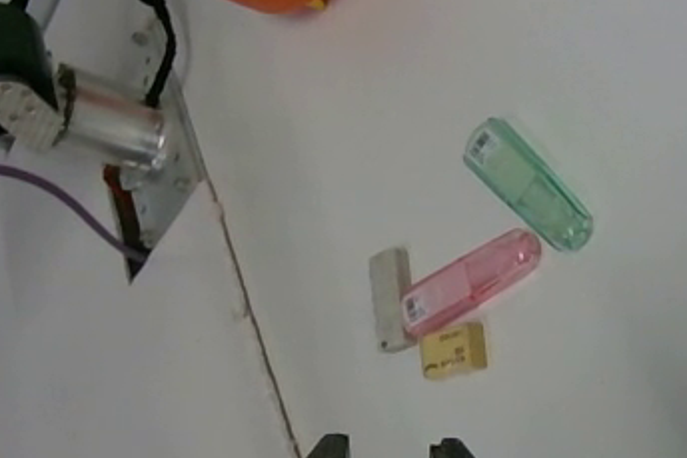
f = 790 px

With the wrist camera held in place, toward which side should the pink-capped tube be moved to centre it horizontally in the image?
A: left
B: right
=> A
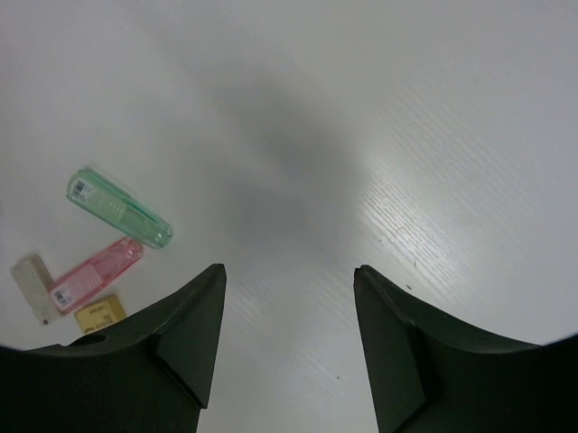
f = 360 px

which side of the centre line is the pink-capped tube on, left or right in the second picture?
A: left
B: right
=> A
